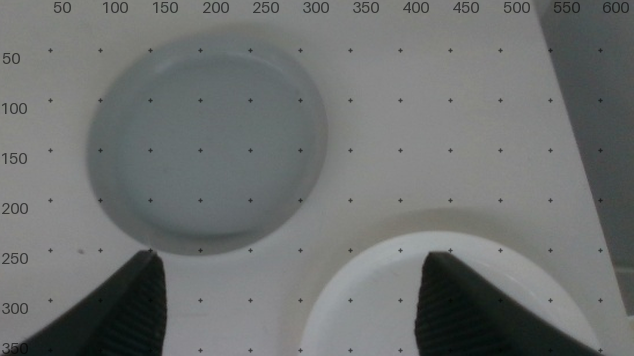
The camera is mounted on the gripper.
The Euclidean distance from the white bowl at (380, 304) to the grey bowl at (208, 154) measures 17.0 centimeters.
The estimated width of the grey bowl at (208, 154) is 19.2 centimeters.
